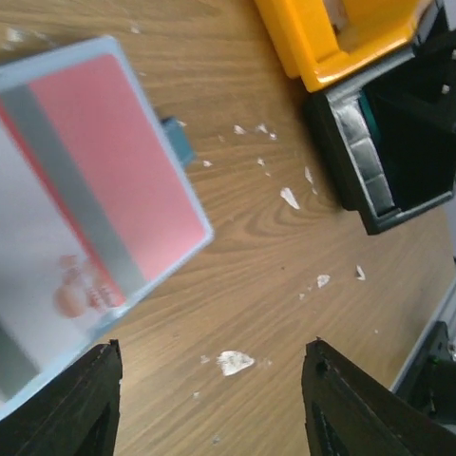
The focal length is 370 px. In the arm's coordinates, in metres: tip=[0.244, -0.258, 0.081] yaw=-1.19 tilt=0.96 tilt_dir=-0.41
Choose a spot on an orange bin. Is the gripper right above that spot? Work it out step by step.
Orange bin: pixel (322, 52)
Going straight down, the gripper lands at: (97, 346)
Offset right in the image ≈ 0.130 m
Offset up in the image ≈ 0.168 m
Image right, in the arm's axes = (cos(yaw), sin(yaw)) = (cos(-1.19), sin(-1.19)) = (0.372, -0.928)
Image up, in the arm's axes = (-sin(yaw), cos(yaw)) = (0.928, 0.372)
Move = offset right * image right + offset up * image up = 0.130 * (0.372, -0.928) + 0.168 * (0.928, 0.372) = (0.204, -0.058) m
Goal = tip + move = (0.244, -0.258) + (0.204, -0.058) = (0.448, -0.316) m
Distance to move = sqrt(0.204^2 + (-0.058)^2) = 0.212 m
Lined up (within 0.02 m)? 0.212 >= 0.02, so no
